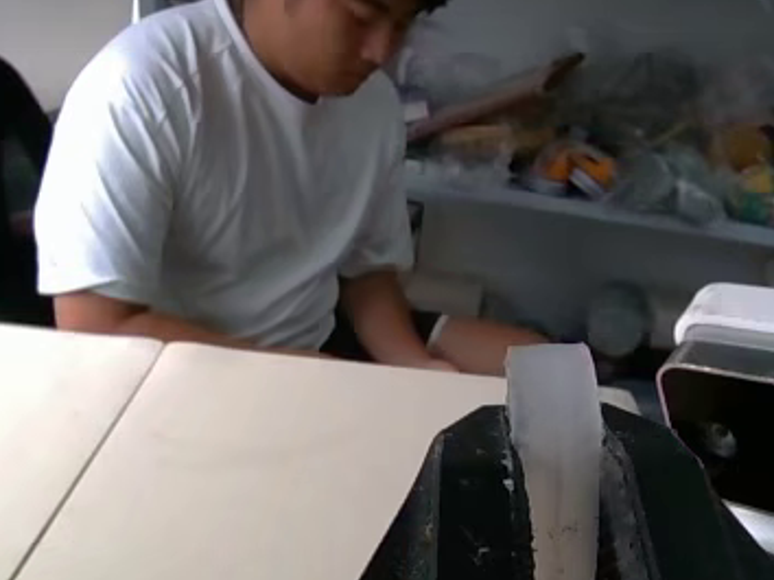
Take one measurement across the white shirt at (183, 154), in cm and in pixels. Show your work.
True size ≈ 43.9 cm
Endpoints: (58, 125), (405, 207)
Size in the image = sqrt((405 - 58)^2 + (207 - 125)^2) = 357 px
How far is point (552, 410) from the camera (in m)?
0.090
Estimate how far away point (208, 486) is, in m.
0.524
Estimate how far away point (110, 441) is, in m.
0.552
